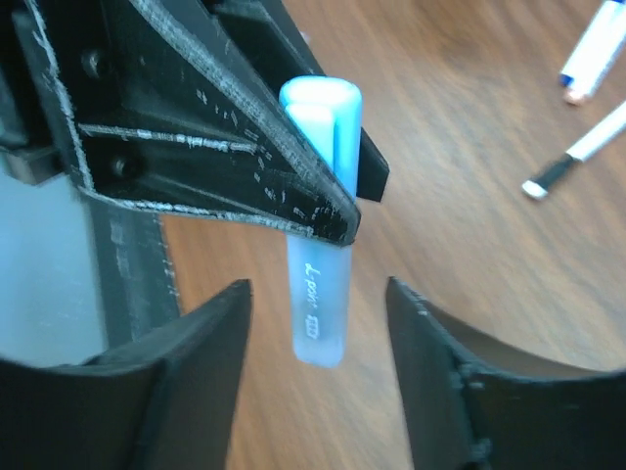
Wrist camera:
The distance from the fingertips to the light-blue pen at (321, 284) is 20 millimetres.
